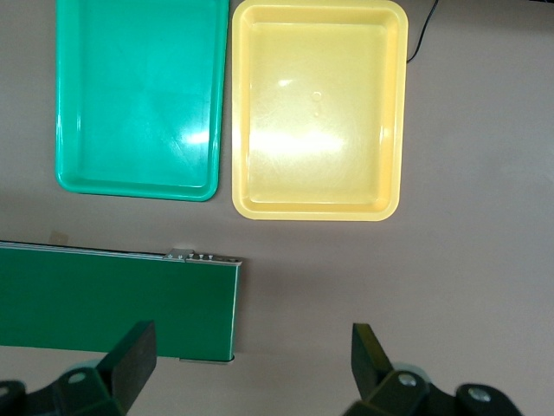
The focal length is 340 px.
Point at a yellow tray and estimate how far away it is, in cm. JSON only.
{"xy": [316, 108], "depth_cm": 54.0}
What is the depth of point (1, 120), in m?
0.533
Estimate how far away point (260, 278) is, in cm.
56.7
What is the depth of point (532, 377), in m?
0.596
